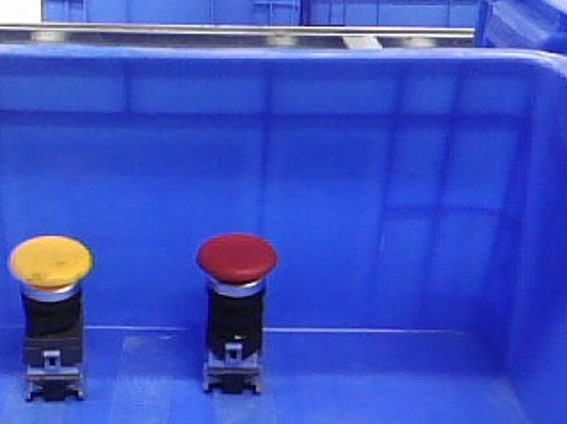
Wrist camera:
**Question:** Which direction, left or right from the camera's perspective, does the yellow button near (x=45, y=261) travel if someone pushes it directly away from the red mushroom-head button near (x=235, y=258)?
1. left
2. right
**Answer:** 1

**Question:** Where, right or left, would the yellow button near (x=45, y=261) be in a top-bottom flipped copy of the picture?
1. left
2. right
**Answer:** 1

